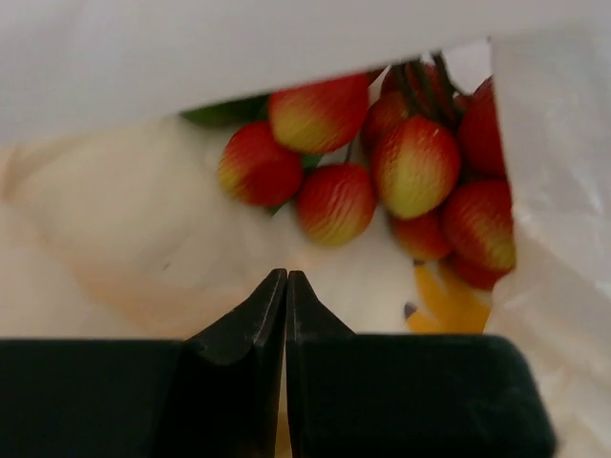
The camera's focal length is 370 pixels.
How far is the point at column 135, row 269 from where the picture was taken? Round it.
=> 0.16 m
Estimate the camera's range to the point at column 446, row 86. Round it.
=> 0.17 m
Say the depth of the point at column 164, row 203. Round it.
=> 0.17 m
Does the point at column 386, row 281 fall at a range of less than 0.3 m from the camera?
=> yep
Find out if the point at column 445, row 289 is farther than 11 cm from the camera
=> yep
